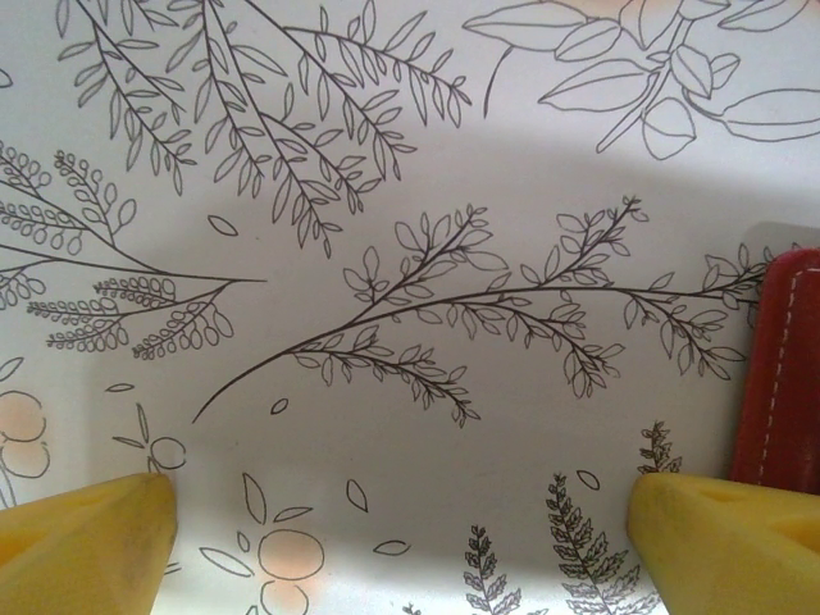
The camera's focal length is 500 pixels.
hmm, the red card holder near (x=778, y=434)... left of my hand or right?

Right, judging by the image.

